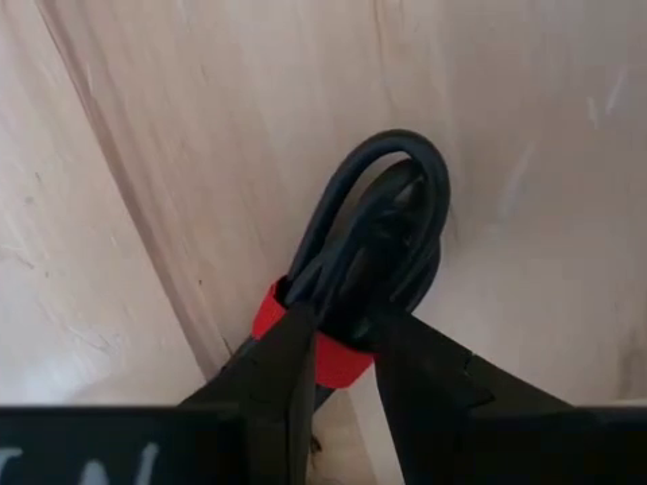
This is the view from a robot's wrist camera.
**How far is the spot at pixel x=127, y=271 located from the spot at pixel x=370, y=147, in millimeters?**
85 millimeters

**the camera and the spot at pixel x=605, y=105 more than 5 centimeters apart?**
Yes

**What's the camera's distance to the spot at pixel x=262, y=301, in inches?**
5 inches

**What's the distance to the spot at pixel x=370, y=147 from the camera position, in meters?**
0.11 meters

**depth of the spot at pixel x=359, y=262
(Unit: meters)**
0.12 meters

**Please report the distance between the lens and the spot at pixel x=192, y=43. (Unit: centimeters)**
11 centimeters

